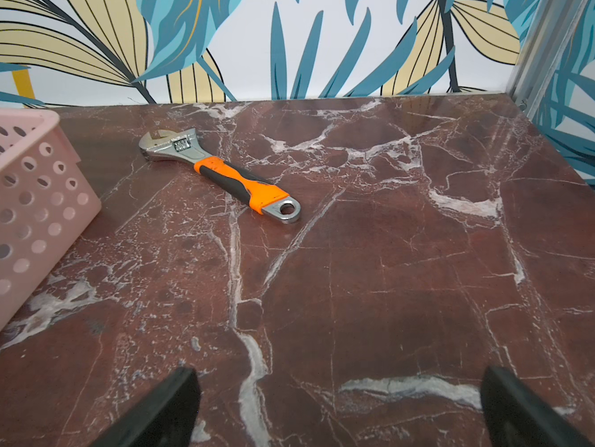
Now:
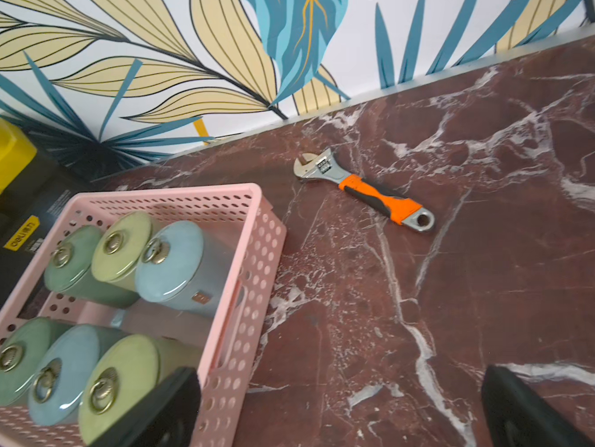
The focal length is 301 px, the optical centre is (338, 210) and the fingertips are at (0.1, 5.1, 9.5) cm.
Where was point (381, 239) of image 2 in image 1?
[233, 228]
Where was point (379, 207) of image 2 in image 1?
[239, 191]
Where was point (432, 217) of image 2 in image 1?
[298, 207]
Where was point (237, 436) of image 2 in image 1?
out of view
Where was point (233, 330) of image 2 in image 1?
out of view
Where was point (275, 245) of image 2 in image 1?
[69, 217]
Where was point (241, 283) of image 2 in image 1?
out of view
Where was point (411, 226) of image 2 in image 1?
[271, 214]
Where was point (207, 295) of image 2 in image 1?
out of view
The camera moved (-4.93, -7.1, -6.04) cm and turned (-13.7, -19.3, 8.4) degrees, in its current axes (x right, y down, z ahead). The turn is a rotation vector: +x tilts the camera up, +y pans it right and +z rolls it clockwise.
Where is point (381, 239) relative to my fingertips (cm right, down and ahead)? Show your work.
Same point in image 1: (233, 228)
Lens distortion: small
Without the rotation = (233, 228) rotated by (13.7, 19.3, -8.4) degrees = (336, 163)
Shift in y = 163 − 239 = -76 px
Pixels from centre = 163 − 210 = -47 px
Depth = (focal length × move down − pixels from centre × move ahead) ÷ shift = (301 × (-7.1) − (-47) × (-6.04)) ÷ (-76) = (-2137.1 − 283.88) ÷ (-76) = -2420.98 ÷ (-76) = 31.9 cm
Right of the camera ≈ 4.6 cm
Down from the camera ≈ 2.8 cm
Offset = (right, down, depth) − fingertips = (4.6, 2.8, 31.9) − (0.1, 5.1, 9.5) = (4.5, -2.3, 22.4) cm
Is that point where the fingertips would close? no
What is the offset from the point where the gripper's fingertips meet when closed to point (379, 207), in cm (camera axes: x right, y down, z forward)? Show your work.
Same point in image 1: (239, 191)
Lens distortion: small
Without the rotation = (239, 191) rotated by (13.7, 19.3, -8.4) degrees = (335, 126)
Shift in y = 126 − 207 = -81 px
Pixels from centre = 126 − 210 = -84 px
Depth = (focal length × move down − pixels from centre × move ahead) ÷ shift = (301 × (-7.1) − (-84) × (-6.04)) ÷ (-81) = (-2137.1 − 507.36) ÷ (-81) = -2644.46 ÷ (-81) = 32.6 cm
Right of the camera = (x − centre x) × depth ÷ focal length = (379 − 338) × 32.6 ÷ 301 = 4.4 cm
Down from the camera = (y − centre y) × depth ÷ focal length = (207 − 210) × 32.6 ÷ 301 = -0.3 cm
Offset = (right, down, depth) − fingertips = (4.4, -0.3, 32.6) − (0.1, 5.1, 9.5) = (4.3, -5.4, 23.1) cm
Is that point where the fingertips would close? no
